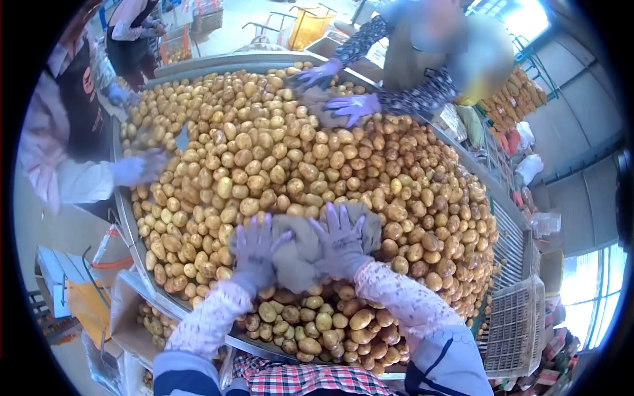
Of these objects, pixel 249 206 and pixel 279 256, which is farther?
pixel 249 206

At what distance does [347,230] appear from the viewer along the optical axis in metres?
0.442

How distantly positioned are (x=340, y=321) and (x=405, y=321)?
0.174m

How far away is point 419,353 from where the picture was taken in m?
0.220

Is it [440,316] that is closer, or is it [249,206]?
[440,316]

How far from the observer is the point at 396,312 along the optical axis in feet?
1.030

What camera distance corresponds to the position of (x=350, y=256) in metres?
0.423

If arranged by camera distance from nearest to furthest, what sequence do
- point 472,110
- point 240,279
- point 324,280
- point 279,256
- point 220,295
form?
1. point 220,295
2. point 240,279
3. point 279,256
4. point 324,280
5. point 472,110

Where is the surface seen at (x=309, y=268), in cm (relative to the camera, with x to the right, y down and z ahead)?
(-2.9, 14.0, 41.2)

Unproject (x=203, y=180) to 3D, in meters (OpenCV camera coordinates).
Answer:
(-0.304, -0.053, 0.447)

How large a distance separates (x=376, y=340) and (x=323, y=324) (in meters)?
0.152

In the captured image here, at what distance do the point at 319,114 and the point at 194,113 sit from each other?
15.87 inches

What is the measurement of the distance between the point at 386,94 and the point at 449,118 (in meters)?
1.330

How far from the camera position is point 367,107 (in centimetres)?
56.2

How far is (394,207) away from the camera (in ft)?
1.545

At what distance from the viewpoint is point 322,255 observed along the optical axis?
426 millimetres

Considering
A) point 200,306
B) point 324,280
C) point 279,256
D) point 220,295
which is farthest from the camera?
point 324,280

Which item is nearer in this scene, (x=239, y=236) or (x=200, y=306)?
(x=200, y=306)

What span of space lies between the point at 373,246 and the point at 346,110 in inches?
15.29

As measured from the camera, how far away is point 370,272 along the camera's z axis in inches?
14.28

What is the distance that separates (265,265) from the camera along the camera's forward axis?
0.389 metres

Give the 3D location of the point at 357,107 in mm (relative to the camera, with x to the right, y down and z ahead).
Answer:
(103, -285, 563)

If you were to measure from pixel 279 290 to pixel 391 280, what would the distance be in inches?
10.75
